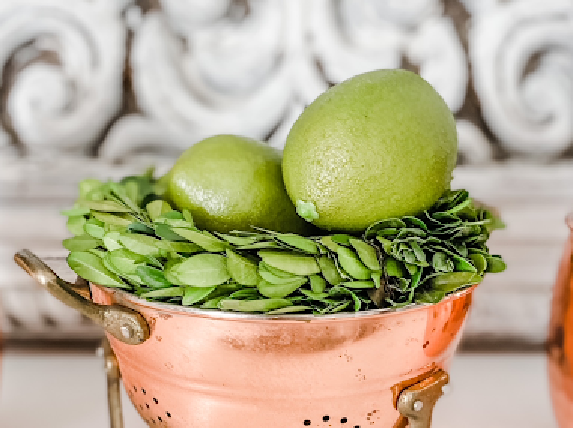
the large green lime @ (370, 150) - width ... 59mm
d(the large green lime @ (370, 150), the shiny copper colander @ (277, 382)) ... 79mm
